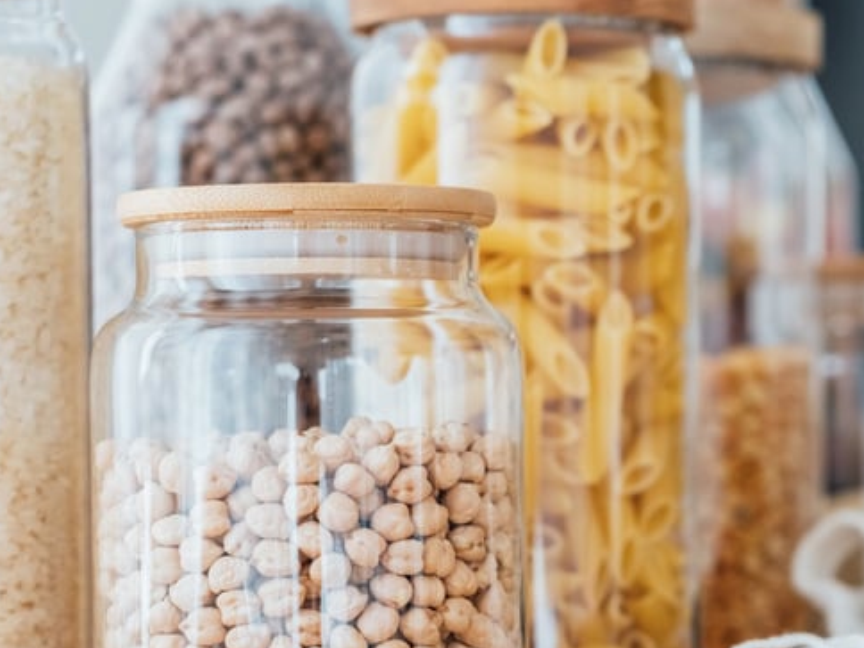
Tell me the distance from the camera to the glass jar at (573, 291). Tell me briefly.
Depth: 96.7 cm.

Which one's further back, the spot at (793, 548) or the spot at (50, 209)? Tell me briefly.
The spot at (793, 548), by depth.

What depth would a depth sensor at the camera report for the bamboo lid at (306, 204)? Tell me briefly.
The bamboo lid at (306, 204) sits about 86.9 cm away.

Report the depth value at the spot at (245, 340). Tell me briefly.
87.6 cm or so.

How far do you reckon the glass jar at (573, 291) is from the spot at (16, 252)? Tell me briefly.
Roughly 15.3 cm.

